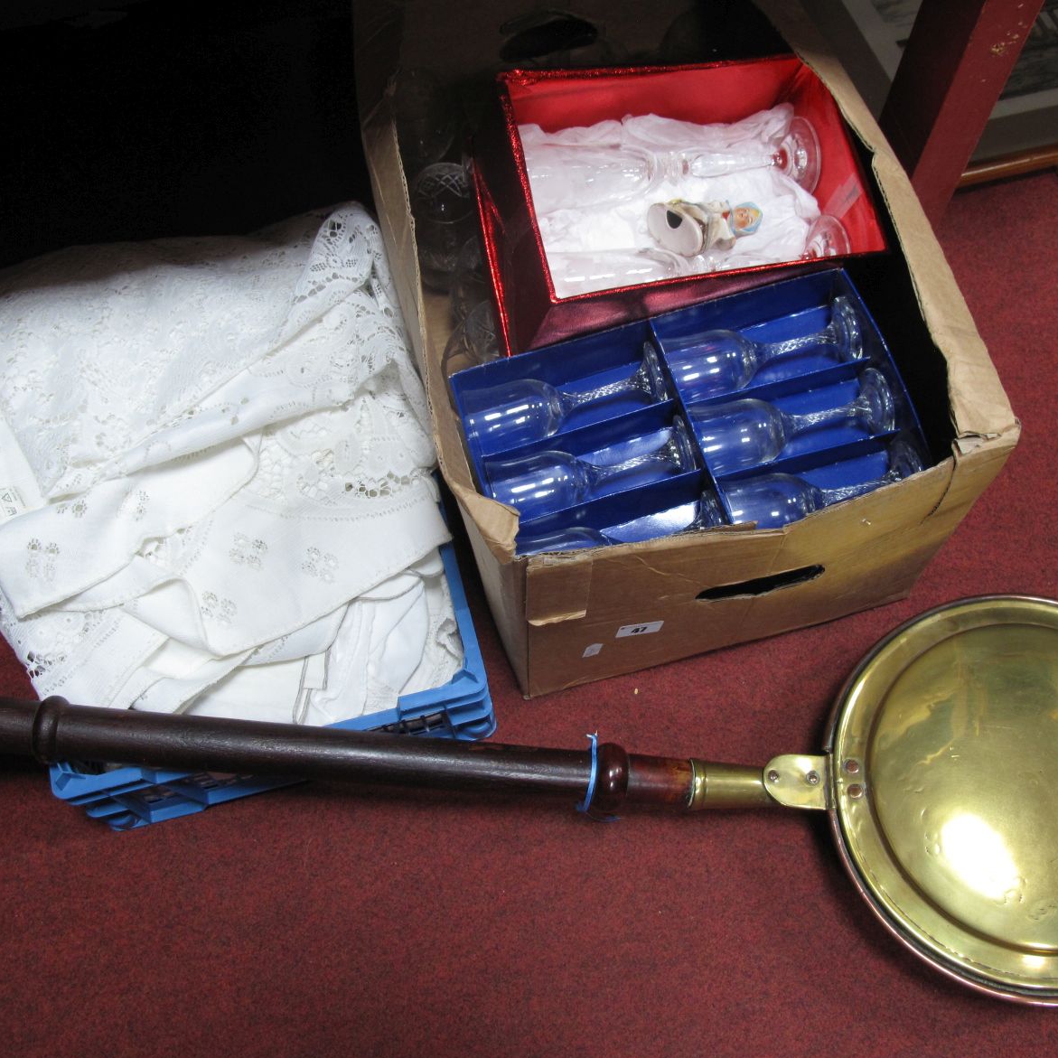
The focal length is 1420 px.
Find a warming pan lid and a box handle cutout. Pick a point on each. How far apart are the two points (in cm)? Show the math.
Warming pan lid: at (1033, 800), depth ≈ 94.2 cm
Box handle cutout: at (764, 583), depth ≈ 101.2 cm
Gap across the image ≈ 22.0 cm
Depth gap = 101.2 − 94.2 = 7.0 cm
Total distance = √(gap across the image² + depth gap²) = √(22.0² + 7.0²) = 23.1 cm
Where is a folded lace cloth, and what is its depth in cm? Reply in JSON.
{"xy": [199, 473], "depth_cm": 99.4}
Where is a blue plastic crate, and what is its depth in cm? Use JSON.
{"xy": [212, 790], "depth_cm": 103.6}
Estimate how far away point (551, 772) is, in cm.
93.0
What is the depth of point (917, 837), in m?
0.93
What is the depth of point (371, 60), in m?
0.99
